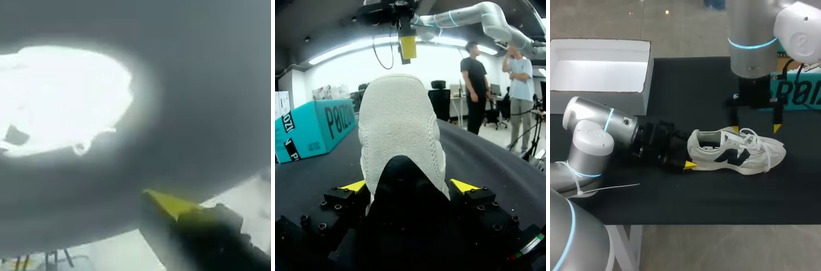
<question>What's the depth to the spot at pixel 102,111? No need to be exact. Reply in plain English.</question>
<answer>The image puts the spot at pixel 102,111 at a depth of 23 centimeters.</answer>
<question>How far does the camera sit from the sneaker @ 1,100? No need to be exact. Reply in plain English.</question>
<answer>The sneaker @ 1,100 appears at a camera distance of 16 centimeters.</answer>
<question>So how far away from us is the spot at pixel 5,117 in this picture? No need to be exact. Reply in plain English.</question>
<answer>From the lens, the spot at pixel 5,117 is about 17 centimeters away.</answer>
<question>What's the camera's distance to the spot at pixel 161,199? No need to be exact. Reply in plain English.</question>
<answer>The spot at pixel 161,199 has a depth from the camera of 10 centimeters.</answer>
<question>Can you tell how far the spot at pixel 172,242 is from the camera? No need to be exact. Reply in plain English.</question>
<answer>The z-distance from the camera to the spot at pixel 172,242 is 9 centimeters.</answer>
